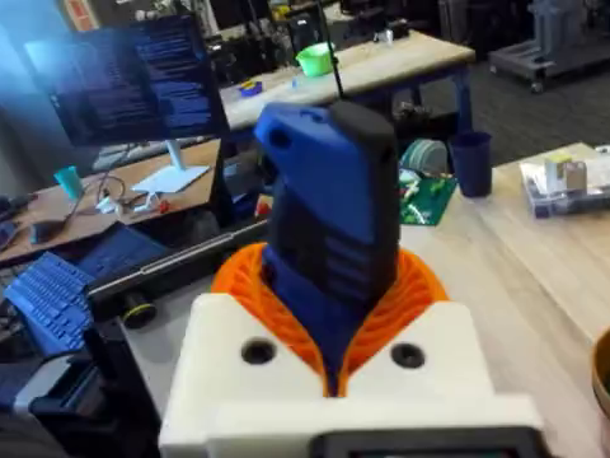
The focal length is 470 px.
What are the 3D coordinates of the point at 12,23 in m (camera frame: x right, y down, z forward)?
(-1.515, -1.065, 2.431)

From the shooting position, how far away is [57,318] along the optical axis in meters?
0.862

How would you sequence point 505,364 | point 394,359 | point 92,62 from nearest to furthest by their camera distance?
point 394,359
point 505,364
point 92,62

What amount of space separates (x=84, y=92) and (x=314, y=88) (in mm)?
1008

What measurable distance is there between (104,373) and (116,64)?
1.307m

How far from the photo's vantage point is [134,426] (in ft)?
1.164

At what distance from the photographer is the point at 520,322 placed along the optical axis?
1.822ft

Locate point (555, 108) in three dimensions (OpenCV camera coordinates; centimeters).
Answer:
(160.8, -77.0, 291.7)

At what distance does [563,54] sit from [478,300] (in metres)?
3.538

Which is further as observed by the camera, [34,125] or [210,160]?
[34,125]

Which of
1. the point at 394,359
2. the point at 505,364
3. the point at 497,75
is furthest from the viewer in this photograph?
the point at 497,75

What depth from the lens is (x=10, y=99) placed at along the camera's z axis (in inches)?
103.87

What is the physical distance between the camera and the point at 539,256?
0.648 meters

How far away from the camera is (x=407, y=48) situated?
226.3 cm

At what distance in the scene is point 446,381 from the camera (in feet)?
0.352

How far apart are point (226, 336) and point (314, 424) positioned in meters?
0.037

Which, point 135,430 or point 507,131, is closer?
point 135,430

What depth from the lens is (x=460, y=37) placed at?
422.2cm

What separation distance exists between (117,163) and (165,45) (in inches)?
30.10

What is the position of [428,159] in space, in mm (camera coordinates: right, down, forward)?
(304, -170, 1128)

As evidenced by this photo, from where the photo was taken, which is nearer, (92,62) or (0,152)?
(92,62)

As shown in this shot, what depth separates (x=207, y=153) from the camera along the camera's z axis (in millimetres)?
1796

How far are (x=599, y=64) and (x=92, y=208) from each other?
3.627 metres
